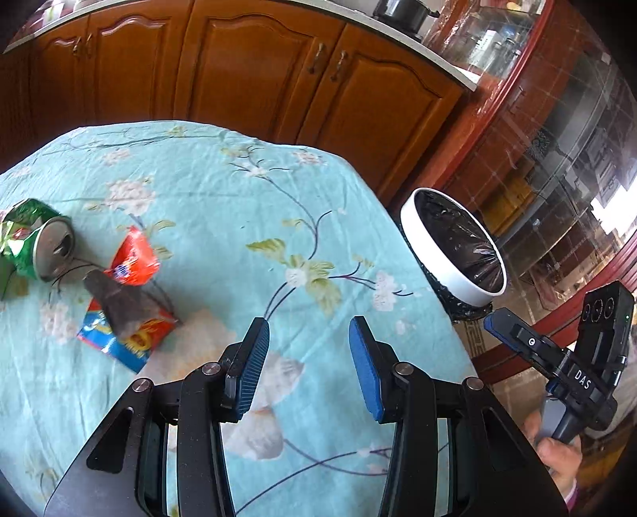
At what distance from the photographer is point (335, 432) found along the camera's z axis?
0.135m

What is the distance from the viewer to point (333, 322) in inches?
7.46

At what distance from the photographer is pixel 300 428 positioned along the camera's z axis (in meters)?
0.132

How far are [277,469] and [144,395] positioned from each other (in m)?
0.107

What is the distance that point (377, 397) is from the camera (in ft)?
0.214

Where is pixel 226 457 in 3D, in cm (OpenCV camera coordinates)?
(-4.8, 11.8, 10.7)

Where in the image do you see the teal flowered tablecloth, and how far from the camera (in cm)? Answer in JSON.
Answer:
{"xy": [223, 207], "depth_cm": 22.6}

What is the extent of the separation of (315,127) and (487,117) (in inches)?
23.31

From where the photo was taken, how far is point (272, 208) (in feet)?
0.809

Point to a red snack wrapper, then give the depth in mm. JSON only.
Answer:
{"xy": [133, 259], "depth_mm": 133}

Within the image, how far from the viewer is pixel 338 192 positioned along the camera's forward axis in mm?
305

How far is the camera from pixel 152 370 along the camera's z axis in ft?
0.405

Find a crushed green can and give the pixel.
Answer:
(34, 243)

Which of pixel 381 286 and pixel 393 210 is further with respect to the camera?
pixel 393 210

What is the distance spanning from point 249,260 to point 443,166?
0.841m

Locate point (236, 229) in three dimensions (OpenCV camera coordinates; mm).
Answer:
(-63, -29, 215)

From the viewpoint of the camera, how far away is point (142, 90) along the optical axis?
55.1 cm

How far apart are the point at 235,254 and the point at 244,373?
137mm

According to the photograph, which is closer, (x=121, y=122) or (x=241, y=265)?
(x=241, y=265)
